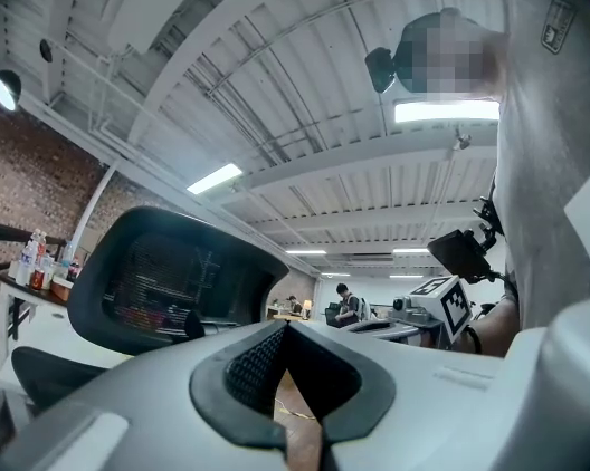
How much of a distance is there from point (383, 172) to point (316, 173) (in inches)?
41.05

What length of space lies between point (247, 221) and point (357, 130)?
3.677 metres

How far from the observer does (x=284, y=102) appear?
5.149 feet

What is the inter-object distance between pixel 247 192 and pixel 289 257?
2.742 m

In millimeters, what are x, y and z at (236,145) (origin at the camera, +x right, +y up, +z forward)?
(-837, 1320, 2219)

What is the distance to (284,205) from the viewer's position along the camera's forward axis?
364.8cm

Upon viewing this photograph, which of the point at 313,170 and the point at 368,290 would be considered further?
the point at 368,290

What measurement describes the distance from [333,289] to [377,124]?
171.95 inches

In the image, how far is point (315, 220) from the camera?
149.88 inches

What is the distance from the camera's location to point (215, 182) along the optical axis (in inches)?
83.93

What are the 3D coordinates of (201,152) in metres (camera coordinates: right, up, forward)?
(-1.492, 1.370, 2.366)

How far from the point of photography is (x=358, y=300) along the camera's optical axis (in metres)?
2.644

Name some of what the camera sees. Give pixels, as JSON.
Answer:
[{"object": "mesh backrest", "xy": [177, 278]}]

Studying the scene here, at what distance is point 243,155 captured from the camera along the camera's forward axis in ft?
7.892

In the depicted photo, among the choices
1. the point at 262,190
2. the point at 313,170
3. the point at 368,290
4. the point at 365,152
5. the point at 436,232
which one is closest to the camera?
the point at 365,152

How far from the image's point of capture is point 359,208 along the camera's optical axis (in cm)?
326.3

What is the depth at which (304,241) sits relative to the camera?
4.538 meters

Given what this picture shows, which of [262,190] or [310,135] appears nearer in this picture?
[310,135]
